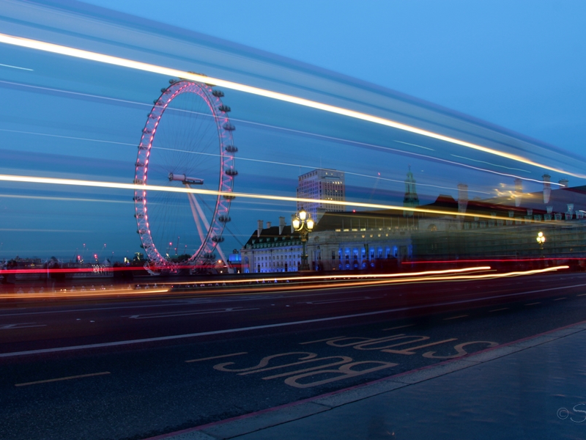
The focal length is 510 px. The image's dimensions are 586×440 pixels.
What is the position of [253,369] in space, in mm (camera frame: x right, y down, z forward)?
(-594, 2268, 7671)

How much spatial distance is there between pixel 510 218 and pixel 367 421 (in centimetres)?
5179

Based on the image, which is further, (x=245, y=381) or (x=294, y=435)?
(x=245, y=381)

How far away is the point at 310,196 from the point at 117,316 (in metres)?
56.5

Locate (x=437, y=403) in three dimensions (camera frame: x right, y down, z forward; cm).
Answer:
(147, 187, 518)

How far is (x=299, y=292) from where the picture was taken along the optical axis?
86.6ft

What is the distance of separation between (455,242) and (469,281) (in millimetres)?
15031

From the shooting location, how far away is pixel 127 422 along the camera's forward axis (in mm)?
5270

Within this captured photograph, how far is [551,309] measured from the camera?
15.7 meters

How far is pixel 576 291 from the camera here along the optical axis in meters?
23.2

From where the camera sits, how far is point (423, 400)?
5327 mm

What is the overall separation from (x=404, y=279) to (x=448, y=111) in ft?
46.9

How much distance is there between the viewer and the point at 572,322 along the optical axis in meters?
12.6

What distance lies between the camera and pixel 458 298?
20.1m

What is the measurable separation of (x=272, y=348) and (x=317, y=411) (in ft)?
14.5

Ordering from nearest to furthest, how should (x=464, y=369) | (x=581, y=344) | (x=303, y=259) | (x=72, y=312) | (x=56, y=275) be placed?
(x=464, y=369) < (x=581, y=344) < (x=72, y=312) < (x=56, y=275) < (x=303, y=259)

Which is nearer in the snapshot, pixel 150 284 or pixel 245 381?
pixel 245 381

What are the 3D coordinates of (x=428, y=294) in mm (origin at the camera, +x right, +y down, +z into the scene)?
(6026, 3296, 22599)

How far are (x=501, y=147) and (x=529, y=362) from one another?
2965 centimetres

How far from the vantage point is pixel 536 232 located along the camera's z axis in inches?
2242

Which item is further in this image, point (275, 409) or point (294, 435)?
point (275, 409)

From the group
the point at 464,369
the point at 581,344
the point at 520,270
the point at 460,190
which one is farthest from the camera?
the point at 520,270

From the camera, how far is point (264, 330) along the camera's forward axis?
38.0 ft
